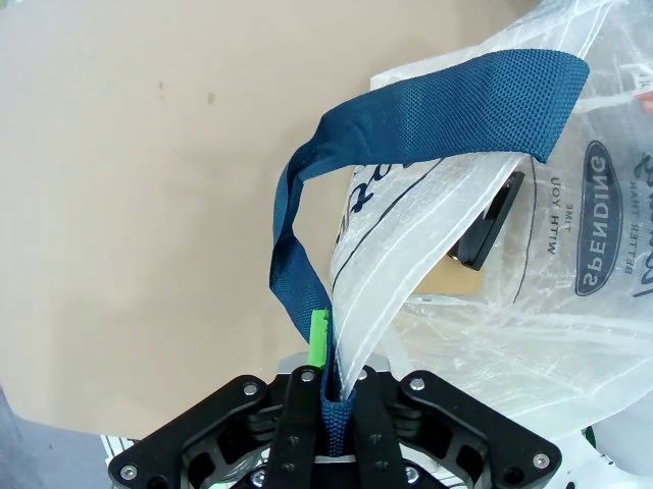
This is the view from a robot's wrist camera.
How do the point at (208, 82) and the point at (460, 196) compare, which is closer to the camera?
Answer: The point at (460, 196)
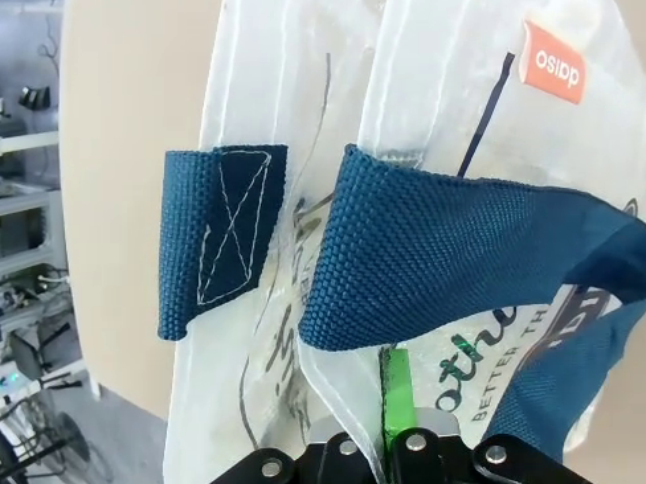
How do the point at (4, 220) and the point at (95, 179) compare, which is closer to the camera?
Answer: The point at (95, 179)
